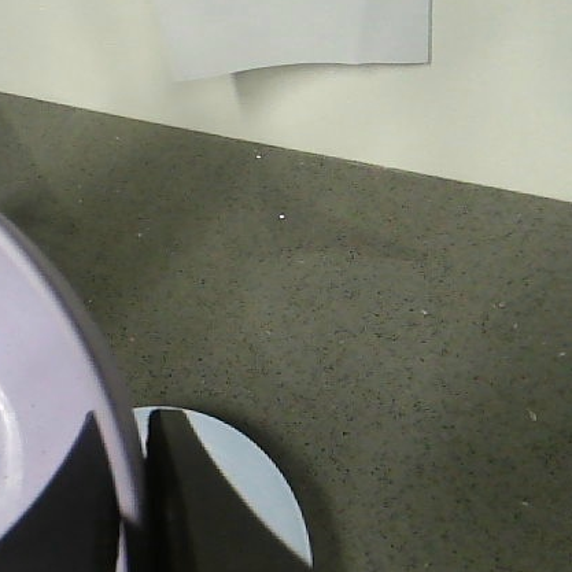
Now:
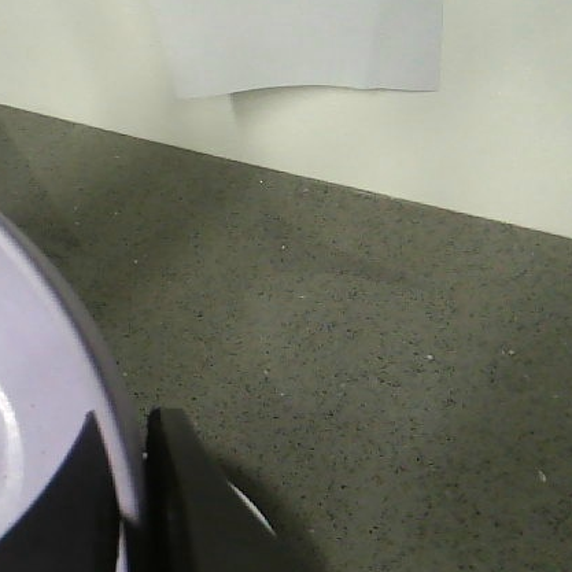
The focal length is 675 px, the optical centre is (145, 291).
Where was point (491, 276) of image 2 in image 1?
[481, 236]
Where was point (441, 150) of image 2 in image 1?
[431, 118]
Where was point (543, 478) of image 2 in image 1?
[534, 417]
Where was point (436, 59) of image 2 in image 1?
[426, 28]
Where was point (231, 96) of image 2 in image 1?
[229, 76]
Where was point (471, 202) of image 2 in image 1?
[460, 168]
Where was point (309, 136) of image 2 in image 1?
[304, 110]
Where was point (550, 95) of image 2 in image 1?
[533, 58]
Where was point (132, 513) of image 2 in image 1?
on the gripper
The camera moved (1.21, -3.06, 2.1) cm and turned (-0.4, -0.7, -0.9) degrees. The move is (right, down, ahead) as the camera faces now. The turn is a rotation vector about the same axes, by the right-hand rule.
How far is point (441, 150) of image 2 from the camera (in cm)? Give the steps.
Match in image 1: (431, 118)
Lens distortion: small
Corrected for the turn = (431, 118) rotated by (0.4, 0.7, 0.9) degrees = (444, 117)
Parallax in y = 117 − 150 = -33 px
Pixels from centre = 117 − 291 = -174 px
Depth = (focal length × move down − pixels from centre × move ahead) / parallax = (675 × (-3.06) − (-174) × 2.1) / (-33) = (-2065.5 − (-365.4)) / (-33) = -1700.1 / (-33) = 51.5 cm
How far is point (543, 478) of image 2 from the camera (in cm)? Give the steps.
Match in image 1: (534, 417)
Lens distortion: too large to triangulate
Estimated depth ≈ 40.7 cm
